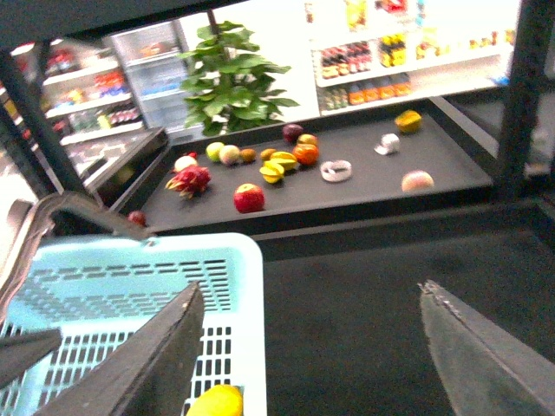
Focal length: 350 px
Determine whether the dragon fruit near column 188, row 180 is located at a distance greater than 0.6 meters from the camera.
[A] No [B] Yes
=> B
Determine whether the red apple near column 249, row 198 is located at a distance greater than 2 meters from the camera.
[A] No [B] Yes
=> A
Determine whether the peach near column 417, row 180 is located at a distance greater than 2 meters from the camera.
[A] Yes [B] No
=> B
Determine whether the spot at column 440, row 267 is located at a distance greater than 0.4 meters from the camera.
[A] Yes [B] No
=> A
Determine whether the spot at column 473, row 276 is located at a distance greater than 0.3 meters from the camera.
[A] Yes [B] No
=> A
